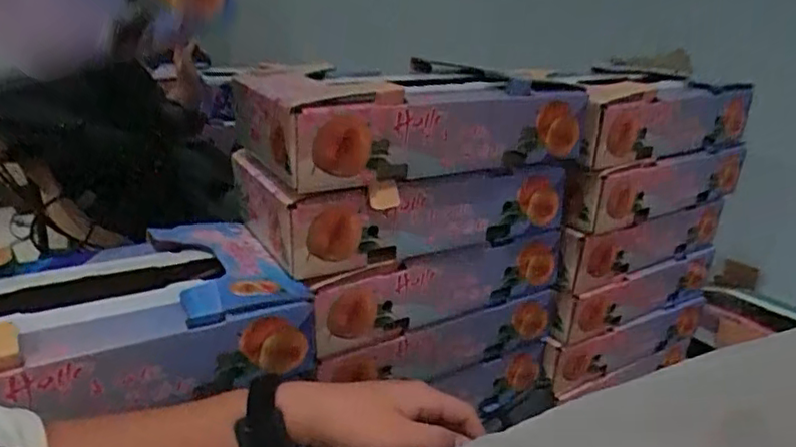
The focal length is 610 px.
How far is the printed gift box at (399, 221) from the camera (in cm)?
81.5
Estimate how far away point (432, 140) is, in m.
0.745
